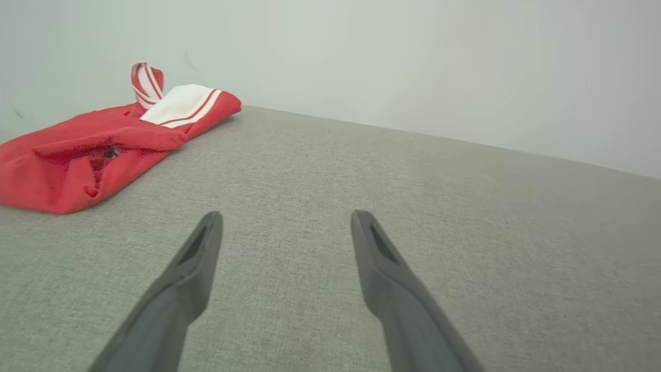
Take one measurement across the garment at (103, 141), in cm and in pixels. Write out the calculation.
True size ≈ 25.8 cm
Edge pixels: (0, 203), (197, 85)
Size in the image = √((197 - 0)² + (203 - 85)²) = 230 px
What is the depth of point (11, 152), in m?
0.27
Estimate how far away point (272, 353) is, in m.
0.19
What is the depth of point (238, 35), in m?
0.61
